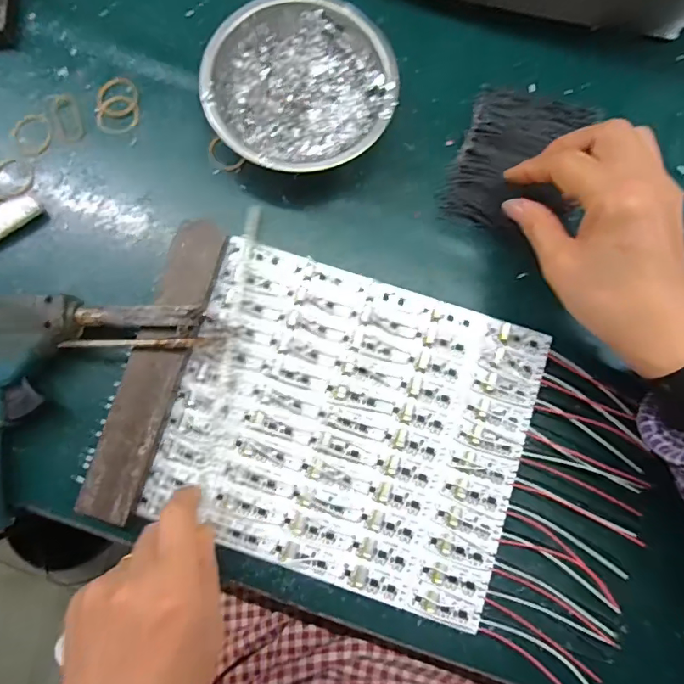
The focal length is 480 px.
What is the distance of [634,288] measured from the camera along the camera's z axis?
0.267 metres

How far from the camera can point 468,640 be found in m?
0.316

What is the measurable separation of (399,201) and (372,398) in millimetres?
144

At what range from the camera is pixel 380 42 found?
326mm

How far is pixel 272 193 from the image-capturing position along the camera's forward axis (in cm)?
34.2

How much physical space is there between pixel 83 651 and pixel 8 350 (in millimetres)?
176

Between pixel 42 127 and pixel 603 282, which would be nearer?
pixel 603 282

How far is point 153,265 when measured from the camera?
1.079 feet

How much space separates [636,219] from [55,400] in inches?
13.81

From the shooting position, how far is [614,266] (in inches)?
10.60

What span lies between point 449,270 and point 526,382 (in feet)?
0.305

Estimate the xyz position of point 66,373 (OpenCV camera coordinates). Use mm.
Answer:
(-183, 21, 302)

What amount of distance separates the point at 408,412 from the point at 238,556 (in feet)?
0.476

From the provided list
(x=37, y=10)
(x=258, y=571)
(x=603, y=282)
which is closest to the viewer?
(x=603, y=282)

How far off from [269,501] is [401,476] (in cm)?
8.8

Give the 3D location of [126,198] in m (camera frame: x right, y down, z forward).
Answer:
(-0.156, -0.103, 0.330)

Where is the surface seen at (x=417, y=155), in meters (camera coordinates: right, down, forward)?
(0.053, -0.138, 0.361)

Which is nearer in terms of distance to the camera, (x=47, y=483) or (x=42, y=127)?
(x=47, y=483)

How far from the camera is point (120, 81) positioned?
336 mm

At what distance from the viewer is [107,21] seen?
0.345 m

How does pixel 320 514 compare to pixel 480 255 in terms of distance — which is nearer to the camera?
pixel 320 514

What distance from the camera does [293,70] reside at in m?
0.347

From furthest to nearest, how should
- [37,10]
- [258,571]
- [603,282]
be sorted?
[37,10] → [258,571] → [603,282]
